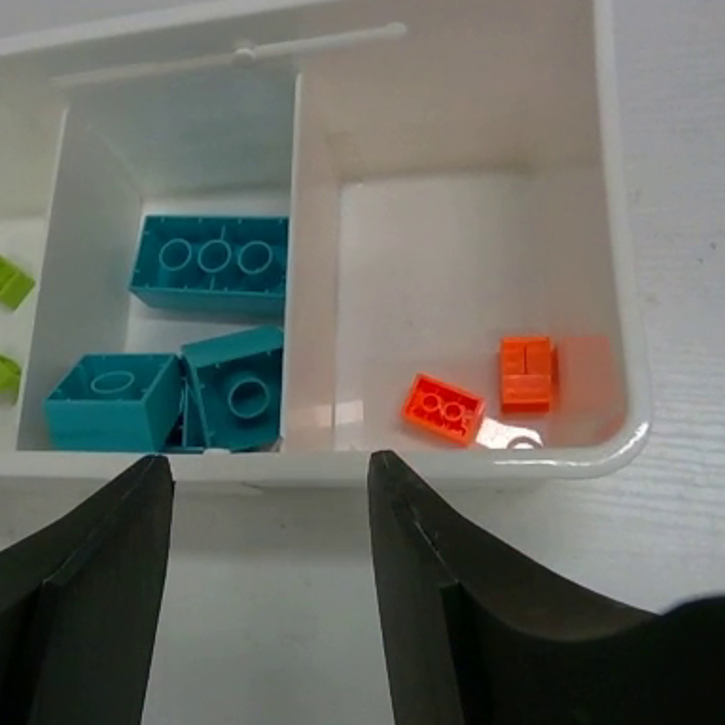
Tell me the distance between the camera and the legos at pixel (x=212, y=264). 28.1 centimetres.
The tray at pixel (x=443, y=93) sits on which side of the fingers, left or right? Right.
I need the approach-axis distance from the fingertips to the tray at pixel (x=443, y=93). 14.6 centimetres.
